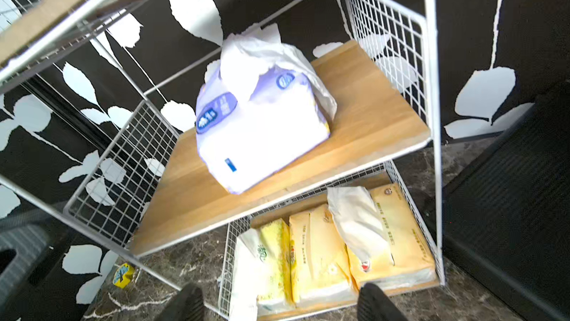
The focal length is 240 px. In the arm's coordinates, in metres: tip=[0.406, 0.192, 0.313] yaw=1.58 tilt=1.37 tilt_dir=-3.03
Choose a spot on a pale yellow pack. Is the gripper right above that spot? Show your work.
Pale yellow pack: at (321, 277)
Where the gripper would land: below the picture
Error right in the picture ≈ -0.049 m
Error up in the picture ≈ 0.111 m
Picture right, in the arm's axes = (cos(yaw), sin(yaw)) = (cos(1.58), sin(1.58)) = (-0.009, 1.000)
Picture up, in the arm's axes = (-sin(yaw), cos(yaw)) = (-1.000, -0.009)
Move = error right × picture right + error up × picture up = -0.049 × (-0.009, 1.000) + 0.111 × (-1.000, -0.009) = (-0.111, -0.050) m
New position = tip + move = (0.406, 0.192) + (-0.111, -0.050) = (0.295, 0.142) m
Distance to move = √((-0.111)² + (-0.050)²) = 0.122 m
Lined up (within 0.02 m)? 0.122 ≥ 0.02, so no
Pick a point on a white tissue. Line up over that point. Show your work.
White tissue: at (353, 208)
Where the gripper would land: below the picture
Error right in the picture ≈ 0.016 m
Error up in the picture ≈ 0.186 m
Picture right, in the arm's axes = (cos(yaw), sin(yaw)) = (cos(1.58), sin(1.58)) = (-0.009, 1.000)
Picture up, in the arm's axes = (-sin(yaw), cos(yaw)) = (-1.000, -0.009)
Move = error right × picture right + error up × picture up = 0.016 × (-0.009, 1.000) + 0.186 × (-1.000, -0.009) = (-0.186, 0.014) m
New position = tip + move = (0.406, 0.192) + (-0.186, 0.014) = (0.220, 0.206) m
Distance to move = √((-0.186)² + 0.014²) = 0.187 m
Lined up already (within 0.02 m)? 0.187 ≥ 0.02, so no
